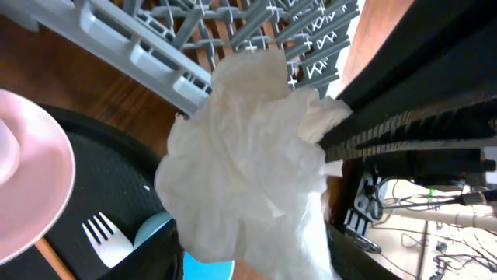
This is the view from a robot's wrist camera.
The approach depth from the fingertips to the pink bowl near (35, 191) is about 9 cm.
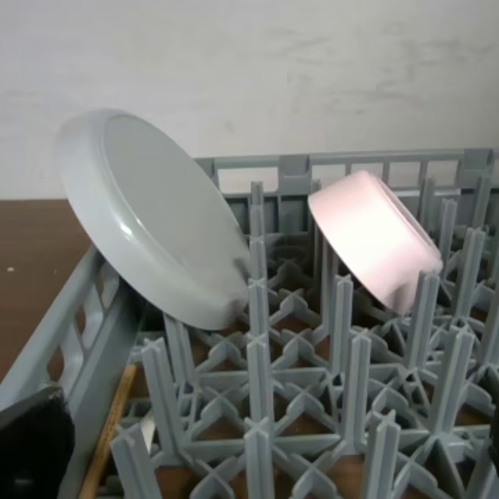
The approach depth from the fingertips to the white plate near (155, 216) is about 19 cm.
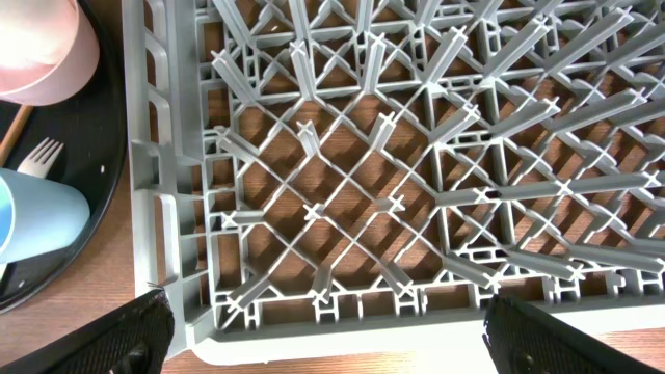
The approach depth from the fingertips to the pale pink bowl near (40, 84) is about 20 cm.
